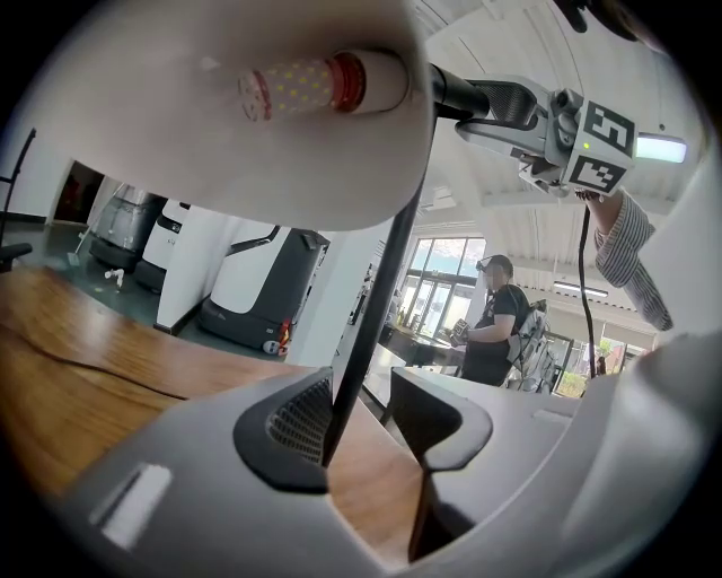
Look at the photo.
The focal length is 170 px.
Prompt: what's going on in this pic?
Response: A fisheye view past gripper jaws shows a lamp with a black pole on a wooden table, another gripper with black-and-white markers near its shade, and a person in a dark shirt in the background of a bright room.

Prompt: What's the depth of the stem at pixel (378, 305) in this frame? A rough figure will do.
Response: Approximately 0.1 meters

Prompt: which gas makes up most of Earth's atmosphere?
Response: nitrogen

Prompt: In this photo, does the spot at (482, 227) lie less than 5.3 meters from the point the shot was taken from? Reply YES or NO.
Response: YES

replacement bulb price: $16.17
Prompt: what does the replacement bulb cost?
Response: The replacement bulb costs $16.17.

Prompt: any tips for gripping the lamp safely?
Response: Hold it gently by the black pole and keep clear of the bulb, which could be hot or fragile.

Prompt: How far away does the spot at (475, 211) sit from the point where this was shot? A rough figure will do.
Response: Approximately 2.0 meters

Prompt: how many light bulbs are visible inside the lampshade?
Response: just one

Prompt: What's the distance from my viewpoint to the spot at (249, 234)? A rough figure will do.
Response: Approximately 1.1 meters

